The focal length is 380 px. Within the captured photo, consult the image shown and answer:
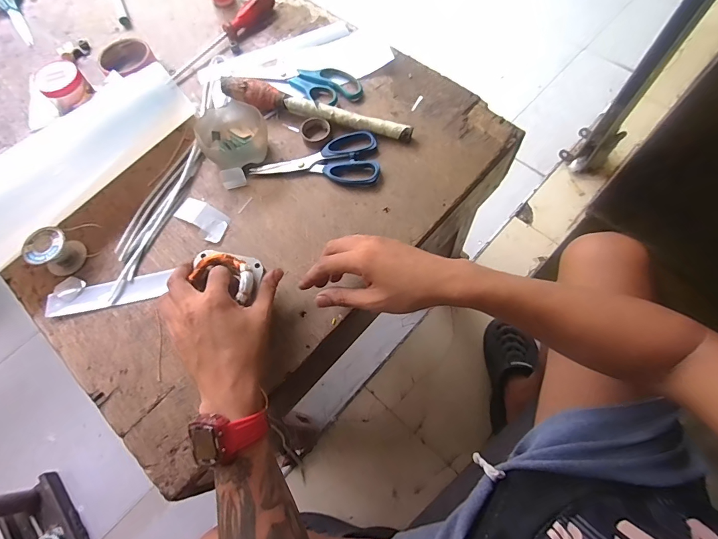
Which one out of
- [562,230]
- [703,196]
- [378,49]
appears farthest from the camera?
[562,230]

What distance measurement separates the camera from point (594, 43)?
5.001 feet

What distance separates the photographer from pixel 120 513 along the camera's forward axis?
1.049 m

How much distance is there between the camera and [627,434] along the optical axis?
1.466 ft

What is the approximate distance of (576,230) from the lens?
699mm

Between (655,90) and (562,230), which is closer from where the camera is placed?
(562,230)

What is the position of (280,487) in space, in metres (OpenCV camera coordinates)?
(-0.071, 0.199, 0.351)

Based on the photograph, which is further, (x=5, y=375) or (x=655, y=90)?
(x=655, y=90)

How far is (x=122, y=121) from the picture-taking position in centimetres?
55.9

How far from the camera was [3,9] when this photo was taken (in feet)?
2.345

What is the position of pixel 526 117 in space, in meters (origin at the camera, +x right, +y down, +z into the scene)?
(0.645, -0.585, 1.482)

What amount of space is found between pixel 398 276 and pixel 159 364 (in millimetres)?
302

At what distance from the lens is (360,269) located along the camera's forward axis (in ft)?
1.219

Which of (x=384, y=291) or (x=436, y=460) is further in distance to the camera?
(x=436, y=460)

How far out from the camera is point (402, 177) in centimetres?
53.1

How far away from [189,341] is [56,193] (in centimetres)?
39.2

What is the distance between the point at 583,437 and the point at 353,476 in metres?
0.528

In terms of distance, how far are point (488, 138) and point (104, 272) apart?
1.814 feet

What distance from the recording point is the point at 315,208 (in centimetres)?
51.8

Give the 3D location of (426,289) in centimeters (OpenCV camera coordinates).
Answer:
(6.3, 1.9, 35.9)

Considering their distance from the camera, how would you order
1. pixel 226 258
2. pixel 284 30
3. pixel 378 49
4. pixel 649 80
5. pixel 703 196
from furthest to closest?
pixel 649 80
pixel 284 30
pixel 378 49
pixel 703 196
pixel 226 258

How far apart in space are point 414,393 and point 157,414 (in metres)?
0.593

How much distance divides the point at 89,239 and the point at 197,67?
1.085 ft
